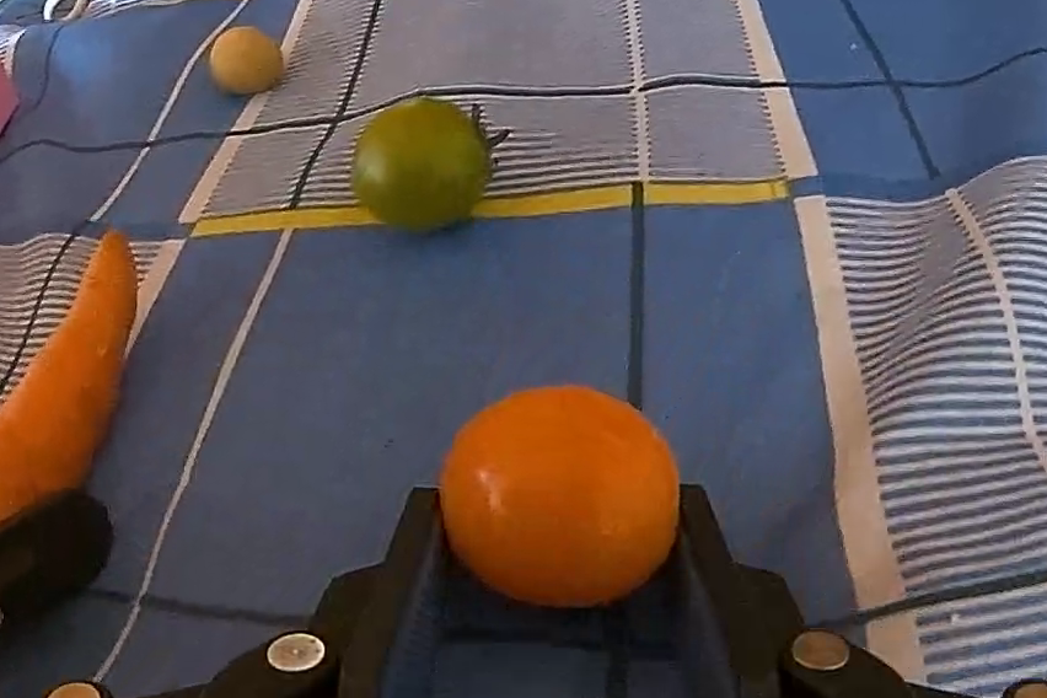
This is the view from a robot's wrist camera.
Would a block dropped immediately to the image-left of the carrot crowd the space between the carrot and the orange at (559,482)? no
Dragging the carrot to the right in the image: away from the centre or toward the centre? toward the centre
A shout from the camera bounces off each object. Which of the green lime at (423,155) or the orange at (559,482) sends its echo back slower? the green lime
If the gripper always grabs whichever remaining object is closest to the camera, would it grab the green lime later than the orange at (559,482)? yes
